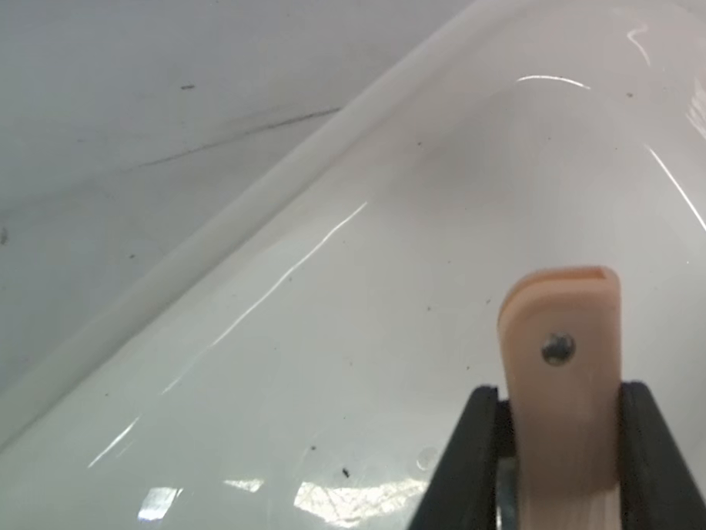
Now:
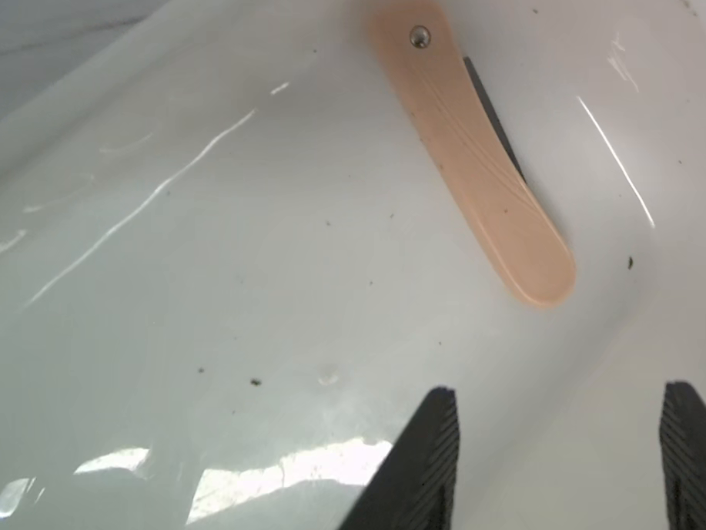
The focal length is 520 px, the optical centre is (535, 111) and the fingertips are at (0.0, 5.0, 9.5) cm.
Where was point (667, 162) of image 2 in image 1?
out of view
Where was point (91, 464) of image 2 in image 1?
[223, 481]
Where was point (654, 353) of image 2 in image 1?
out of view
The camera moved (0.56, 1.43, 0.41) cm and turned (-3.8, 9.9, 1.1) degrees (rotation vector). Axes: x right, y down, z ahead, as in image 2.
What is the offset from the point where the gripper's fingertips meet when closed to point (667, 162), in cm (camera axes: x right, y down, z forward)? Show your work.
Match in image 1: out of view, so can't triangulate
Estimated depth ~ 17.6 cm
Right of the camera = (x - centre x) * depth / focal length = (667 - 535) * 17.6 / 520 = 4.5 cm
Down from the camera = (y - centre y) * depth / focal length = (162 - 111) * 17.6 / 520 = 1.7 cm
From the fingertips = (right, down, depth) - fingertips = (4.5, 1.7, 17.6) - (0.0, 5.0, 9.5) = (4.5, -3.3, 8.1) cm
Between the fingers? no
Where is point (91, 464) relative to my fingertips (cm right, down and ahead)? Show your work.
Match in image 1: (223, 481)
Lens distortion: small, but non-square pixels can throw off triangulation
Estimated depth ~ 12.3 cm
Right of the camera ~ -10.6 cm
Down from the camera ~ 7.8 cm
From the fingertips = (right, down, depth) - fingertips = (-10.6, 7.8, 12.3) - (0.0, 5.0, 9.5) = (-10.6, 2.8, 2.8) cm
Between the fingers? no
